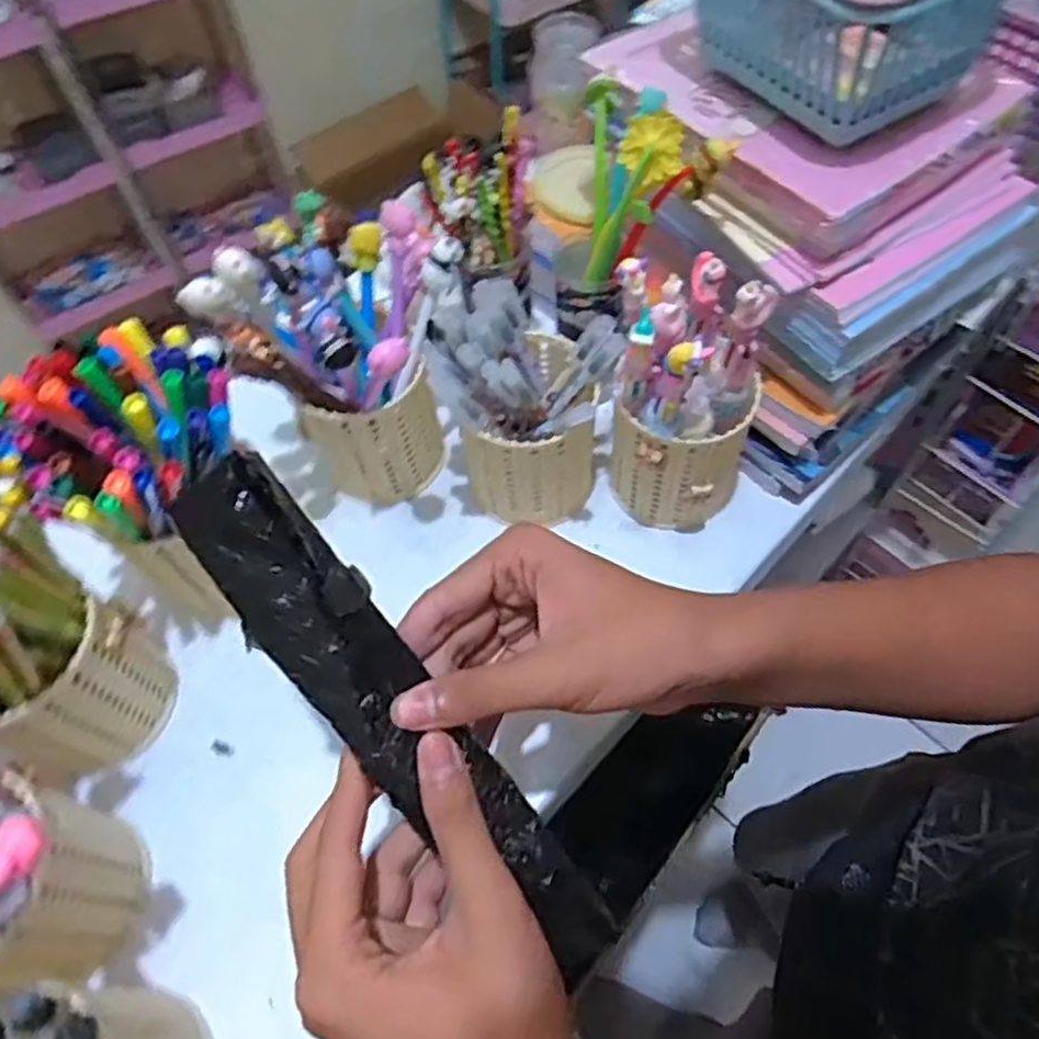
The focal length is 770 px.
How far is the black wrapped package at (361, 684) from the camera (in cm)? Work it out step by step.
Edges: (195, 476), (597, 961)
Real size ≈ 24.2 cm
Size in the image = √((597 - 195)² + (961 - 476)²) = 630 px
Distance = focal length · real size / size in the image = 770 · 24.2 / 630 = 29.6 cm
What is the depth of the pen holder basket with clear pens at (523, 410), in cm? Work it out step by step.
Edges: (508, 278), (508, 524)
Real size ≈ 15.1 cm
Size in the image = 524 - 278 = 246 px
Distance = focal length · real size / size in the image = 770 · 15.1 / 246 = 47.3 cm
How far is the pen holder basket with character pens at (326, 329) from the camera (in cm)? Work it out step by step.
Edges: (386, 201), (386, 507)
Real size ≈ 18.0 cm
Size in the image = 507 - 201 = 306 px
Distance = focal length · real size / size in the image = 770 · 18.0 / 306 = 45.3 cm
